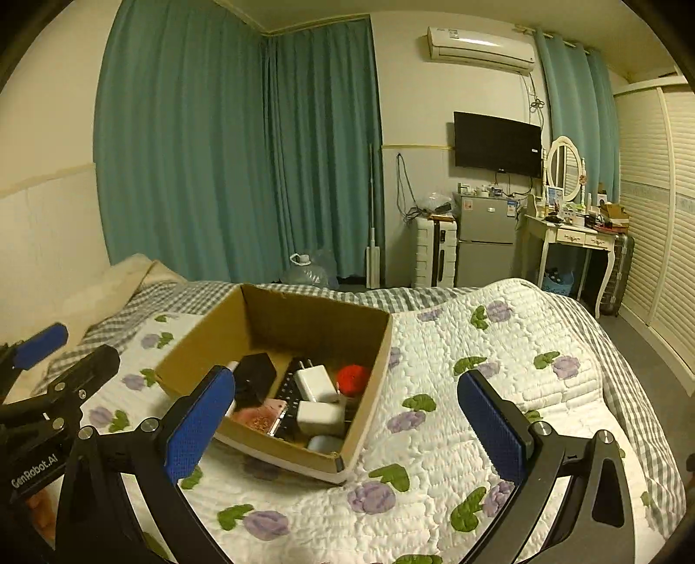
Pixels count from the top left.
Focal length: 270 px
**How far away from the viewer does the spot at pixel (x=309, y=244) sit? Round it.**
232 cm

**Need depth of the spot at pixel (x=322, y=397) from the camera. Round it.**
30 cm

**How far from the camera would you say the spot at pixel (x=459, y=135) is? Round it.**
160 cm

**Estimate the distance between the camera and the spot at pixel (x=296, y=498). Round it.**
21 cm

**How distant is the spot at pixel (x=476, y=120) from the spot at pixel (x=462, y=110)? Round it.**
15 cm

